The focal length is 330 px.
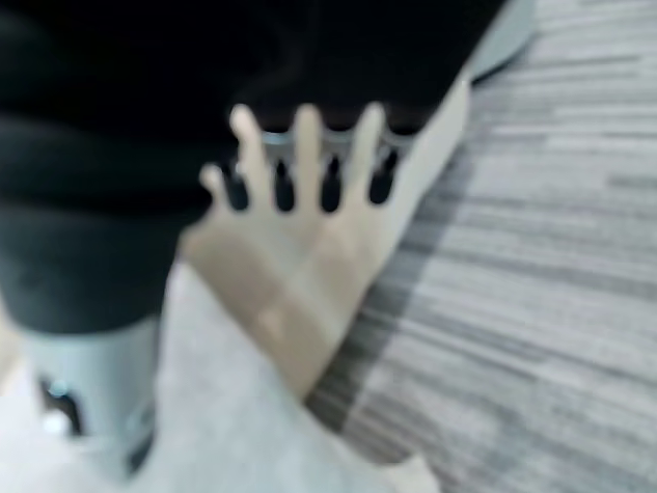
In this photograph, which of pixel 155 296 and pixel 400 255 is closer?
pixel 155 296

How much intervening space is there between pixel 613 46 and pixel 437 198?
54.9 cm

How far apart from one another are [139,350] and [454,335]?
0.408 meters

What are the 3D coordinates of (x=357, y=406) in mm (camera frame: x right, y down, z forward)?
(36, 200, 403)

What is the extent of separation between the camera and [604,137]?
0.560m

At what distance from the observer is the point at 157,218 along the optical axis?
0.214ft

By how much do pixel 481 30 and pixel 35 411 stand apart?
203 mm

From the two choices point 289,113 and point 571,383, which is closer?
point 289,113

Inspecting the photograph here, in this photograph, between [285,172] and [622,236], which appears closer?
[285,172]

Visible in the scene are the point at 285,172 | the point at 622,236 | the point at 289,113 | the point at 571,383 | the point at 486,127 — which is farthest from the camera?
the point at 486,127

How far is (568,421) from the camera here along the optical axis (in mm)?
325

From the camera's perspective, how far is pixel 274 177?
0.137 metres

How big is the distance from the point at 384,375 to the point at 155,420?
365mm

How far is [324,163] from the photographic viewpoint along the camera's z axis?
0.137 meters

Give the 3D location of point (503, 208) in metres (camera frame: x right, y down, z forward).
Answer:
(0.272, -0.059, 0.528)

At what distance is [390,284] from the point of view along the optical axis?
505 mm

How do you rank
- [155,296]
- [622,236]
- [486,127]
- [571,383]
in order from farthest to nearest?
[486,127] → [622,236] → [571,383] → [155,296]

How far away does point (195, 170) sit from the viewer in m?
0.066

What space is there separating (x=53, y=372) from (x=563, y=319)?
46.6 cm

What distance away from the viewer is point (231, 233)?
0.293 m

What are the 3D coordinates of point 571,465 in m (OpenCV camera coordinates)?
(0.225, 0.203, 0.303)

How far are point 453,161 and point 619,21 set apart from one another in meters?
0.572

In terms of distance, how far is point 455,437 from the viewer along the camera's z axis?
1.143ft
